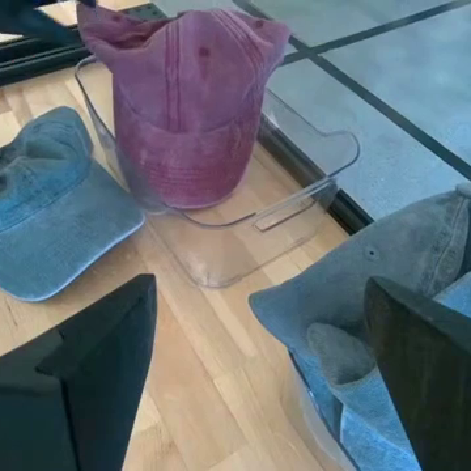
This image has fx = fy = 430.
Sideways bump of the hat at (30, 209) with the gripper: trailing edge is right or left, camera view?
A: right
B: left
A: right
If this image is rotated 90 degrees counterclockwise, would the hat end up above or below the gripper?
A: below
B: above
A: below
